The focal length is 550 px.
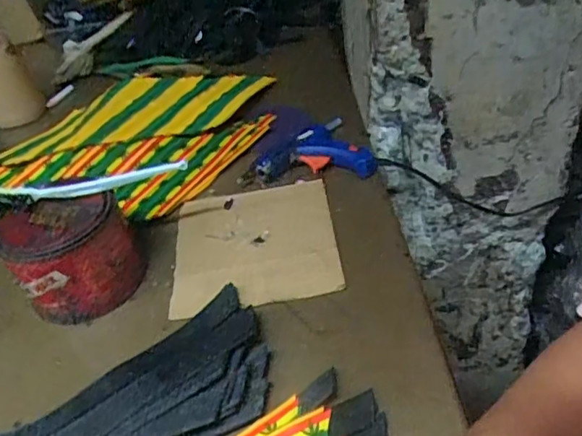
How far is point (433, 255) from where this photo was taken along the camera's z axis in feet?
2.211

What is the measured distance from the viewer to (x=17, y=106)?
81.9 cm

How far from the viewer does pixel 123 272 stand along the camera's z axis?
499 mm

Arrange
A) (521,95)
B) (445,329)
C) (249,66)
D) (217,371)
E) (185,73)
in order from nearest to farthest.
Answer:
(217,371)
(521,95)
(445,329)
(185,73)
(249,66)

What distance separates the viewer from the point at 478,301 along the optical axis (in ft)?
2.403

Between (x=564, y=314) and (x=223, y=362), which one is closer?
(x=223, y=362)

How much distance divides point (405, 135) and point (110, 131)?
0.447 metres

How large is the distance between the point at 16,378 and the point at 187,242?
0.611ft

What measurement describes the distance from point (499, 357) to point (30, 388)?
2.105 ft

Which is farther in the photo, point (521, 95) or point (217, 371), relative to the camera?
point (521, 95)

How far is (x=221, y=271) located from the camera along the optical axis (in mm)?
523

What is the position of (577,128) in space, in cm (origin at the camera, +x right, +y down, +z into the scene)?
(30.2, -9.4, 56.9)

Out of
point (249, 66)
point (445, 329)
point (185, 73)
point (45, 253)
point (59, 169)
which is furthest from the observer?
point (249, 66)

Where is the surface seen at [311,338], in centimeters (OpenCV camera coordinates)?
(1.7, 9.7, 44.8)

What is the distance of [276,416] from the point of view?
1.293 feet

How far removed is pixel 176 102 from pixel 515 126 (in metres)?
0.454

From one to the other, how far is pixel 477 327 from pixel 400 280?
0.353 metres

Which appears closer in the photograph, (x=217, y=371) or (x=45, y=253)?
(x=217, y=371)

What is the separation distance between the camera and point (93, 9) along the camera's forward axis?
1.052 m

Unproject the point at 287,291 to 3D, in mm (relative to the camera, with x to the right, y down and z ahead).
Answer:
(-3, 65, 490)

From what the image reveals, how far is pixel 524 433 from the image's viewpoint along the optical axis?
252mm

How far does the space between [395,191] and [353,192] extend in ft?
0.322

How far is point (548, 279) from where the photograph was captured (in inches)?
30.38
